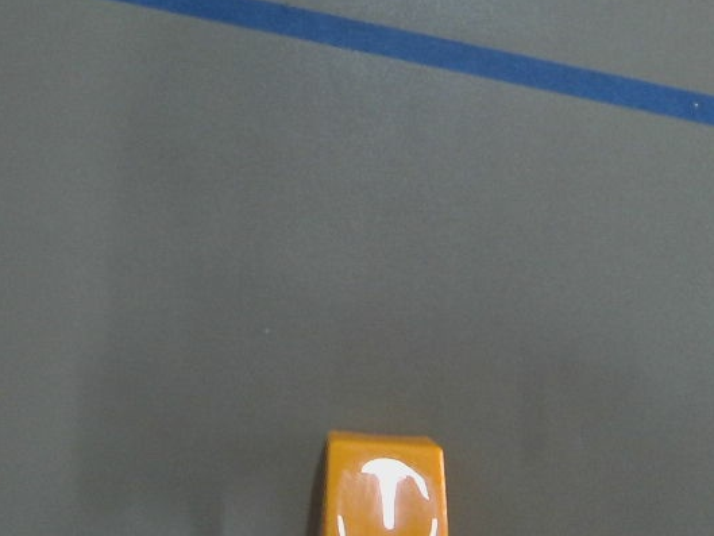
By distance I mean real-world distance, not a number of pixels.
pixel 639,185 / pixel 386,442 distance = 11.5 cm.
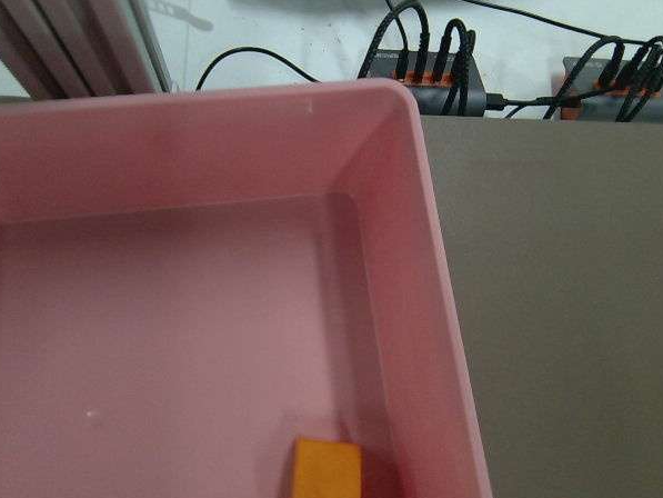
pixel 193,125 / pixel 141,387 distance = 13.9 cm.
